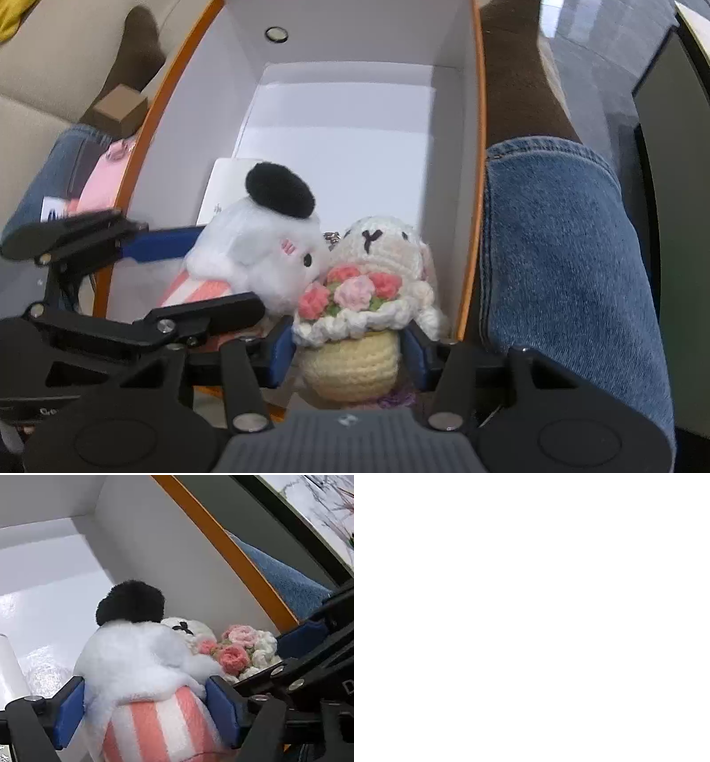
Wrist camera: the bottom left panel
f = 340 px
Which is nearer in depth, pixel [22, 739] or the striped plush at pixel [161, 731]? pixel [22, 739]
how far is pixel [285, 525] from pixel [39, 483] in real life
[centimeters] 49cm
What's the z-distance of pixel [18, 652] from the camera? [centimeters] 23cm
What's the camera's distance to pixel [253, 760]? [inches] 3in
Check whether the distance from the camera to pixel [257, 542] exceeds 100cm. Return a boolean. false
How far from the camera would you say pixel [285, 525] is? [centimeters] 61cm
